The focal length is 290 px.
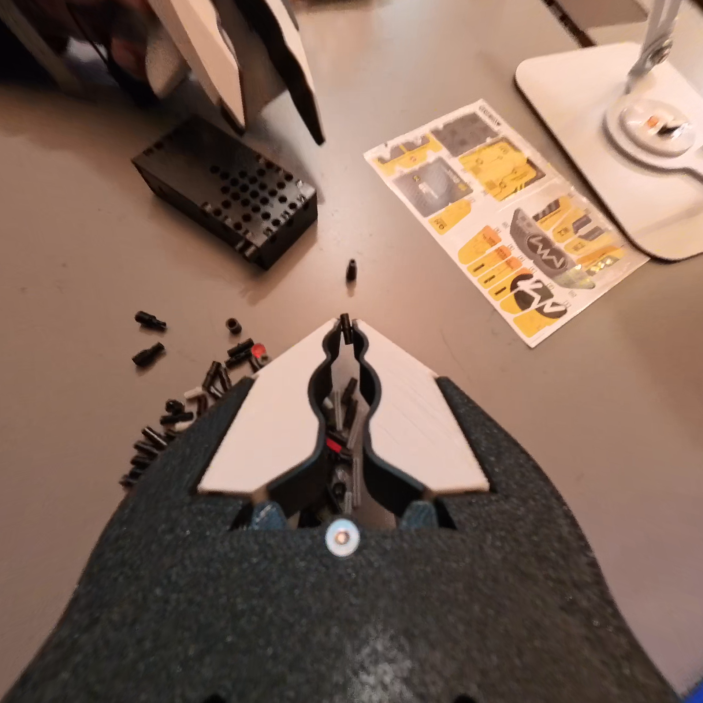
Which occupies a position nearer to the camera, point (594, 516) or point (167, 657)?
point (167, 657)

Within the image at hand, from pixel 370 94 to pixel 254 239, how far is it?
19.0cm

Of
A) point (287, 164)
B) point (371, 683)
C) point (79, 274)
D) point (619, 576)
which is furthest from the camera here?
point (287, 164)

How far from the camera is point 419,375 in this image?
0.320ft

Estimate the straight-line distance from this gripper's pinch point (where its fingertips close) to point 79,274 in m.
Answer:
0.18

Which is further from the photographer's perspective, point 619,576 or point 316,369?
point 619,576

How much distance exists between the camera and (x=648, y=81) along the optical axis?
0.28 metres

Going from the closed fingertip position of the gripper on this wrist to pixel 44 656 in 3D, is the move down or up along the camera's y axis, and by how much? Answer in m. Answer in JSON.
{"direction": "down", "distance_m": 0.058}

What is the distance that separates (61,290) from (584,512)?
337 mm

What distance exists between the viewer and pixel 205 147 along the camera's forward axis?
0.635 ft

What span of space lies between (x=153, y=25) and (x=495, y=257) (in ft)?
0.79

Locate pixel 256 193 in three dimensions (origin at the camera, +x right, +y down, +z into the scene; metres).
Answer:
(-0.060, -0.101, 0.188)

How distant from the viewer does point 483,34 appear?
292 mm

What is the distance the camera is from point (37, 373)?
0.17 metres

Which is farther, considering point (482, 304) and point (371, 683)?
point (482, 304)

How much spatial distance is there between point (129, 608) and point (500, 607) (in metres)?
0.06

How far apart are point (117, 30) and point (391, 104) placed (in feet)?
0.64

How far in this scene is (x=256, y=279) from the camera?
19.6cm

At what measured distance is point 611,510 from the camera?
0.17m

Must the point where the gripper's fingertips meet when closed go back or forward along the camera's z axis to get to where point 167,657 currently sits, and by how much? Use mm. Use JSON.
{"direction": "back", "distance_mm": 113}

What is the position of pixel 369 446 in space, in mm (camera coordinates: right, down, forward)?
(5, 24, 74)

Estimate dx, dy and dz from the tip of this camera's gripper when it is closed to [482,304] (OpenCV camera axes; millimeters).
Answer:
(90, -18, 49)

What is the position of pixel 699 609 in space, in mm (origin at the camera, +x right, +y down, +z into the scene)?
(181, 134, 153)

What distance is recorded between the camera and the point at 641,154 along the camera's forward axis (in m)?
0.24

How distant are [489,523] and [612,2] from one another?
55.7 cm

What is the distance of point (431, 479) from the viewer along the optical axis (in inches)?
2.59

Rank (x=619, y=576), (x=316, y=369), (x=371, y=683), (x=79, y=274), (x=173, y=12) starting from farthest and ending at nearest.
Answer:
(x=79, y=274) > (x=619, y=576) > (x=173, y=12) > (x=316, y=369) > (x=371, y=683)
